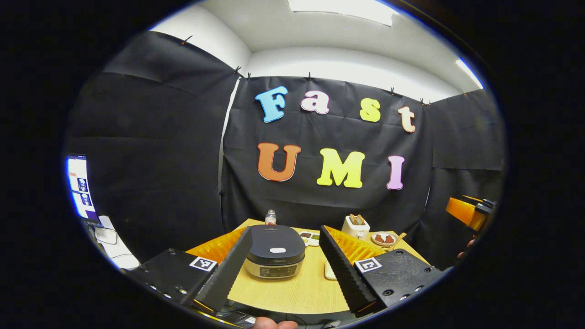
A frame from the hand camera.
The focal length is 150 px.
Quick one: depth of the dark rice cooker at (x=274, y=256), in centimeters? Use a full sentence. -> From the viewpoint of this photo, the dark rice cooker at (x=274, y=256) is 36 cm away.
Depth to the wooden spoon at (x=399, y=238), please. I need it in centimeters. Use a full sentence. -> The distance between the lens and the wooden spoon at (x=399, y=238) is 48 cm.
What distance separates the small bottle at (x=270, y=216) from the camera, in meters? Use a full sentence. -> Looking through the camera, the small bottle at (x=270, y=216) is about 0.80 m away.
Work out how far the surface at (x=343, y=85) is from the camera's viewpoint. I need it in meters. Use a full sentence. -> Looking through the camera, the surface at (x=343, y=85) is about 1.04 m away.
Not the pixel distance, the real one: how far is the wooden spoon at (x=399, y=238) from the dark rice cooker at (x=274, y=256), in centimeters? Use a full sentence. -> The real-world distance between the wooden spoon at (x=399, y=238) and the dark rice cooker at (x=274, y=256) is approximately 60 cm.
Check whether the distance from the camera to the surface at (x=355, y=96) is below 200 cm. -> Yes.
